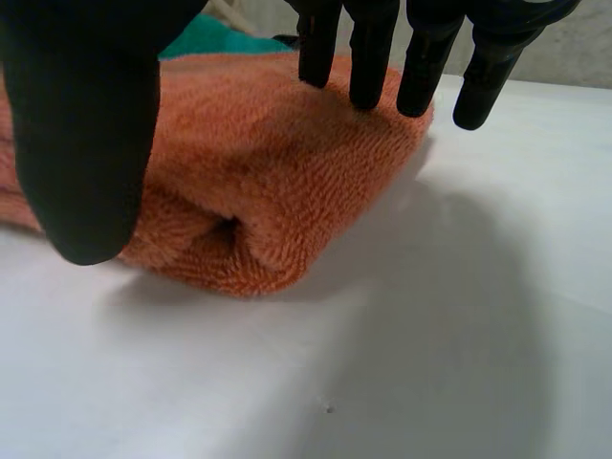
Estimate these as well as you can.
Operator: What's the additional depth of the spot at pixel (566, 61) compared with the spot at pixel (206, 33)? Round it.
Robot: 4 inches
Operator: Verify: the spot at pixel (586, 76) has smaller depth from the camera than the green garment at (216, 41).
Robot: no
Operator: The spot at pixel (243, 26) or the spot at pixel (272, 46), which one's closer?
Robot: the spot at pixel (272, 46)
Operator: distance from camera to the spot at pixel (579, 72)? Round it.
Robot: 20 inches
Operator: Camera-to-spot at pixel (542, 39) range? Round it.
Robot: 21 inches
